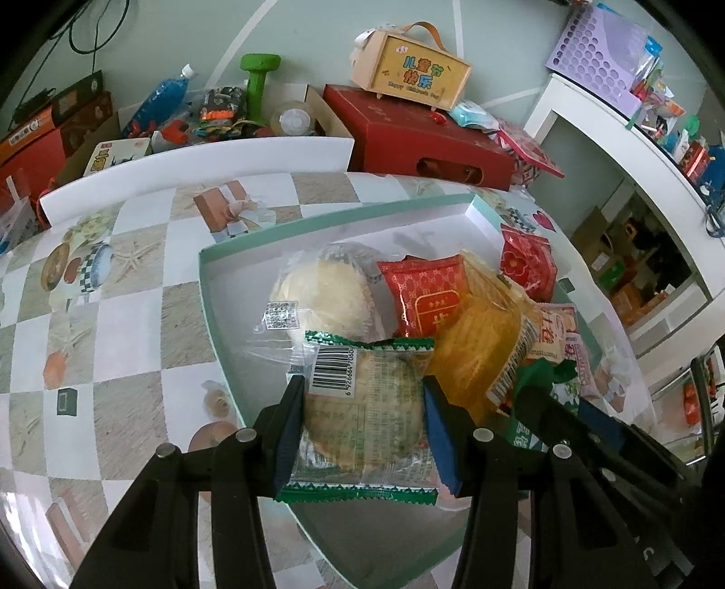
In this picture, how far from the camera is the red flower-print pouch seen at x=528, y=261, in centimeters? ~21.6 cm.
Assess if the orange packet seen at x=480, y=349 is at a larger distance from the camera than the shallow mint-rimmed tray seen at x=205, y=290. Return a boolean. False
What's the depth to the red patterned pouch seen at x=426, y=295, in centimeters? ~16.4 cm.
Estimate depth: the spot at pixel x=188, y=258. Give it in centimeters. ~18.5 cm.
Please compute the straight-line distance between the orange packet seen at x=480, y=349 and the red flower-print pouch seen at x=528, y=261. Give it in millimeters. ~149 mm.
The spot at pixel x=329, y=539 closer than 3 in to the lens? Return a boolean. False
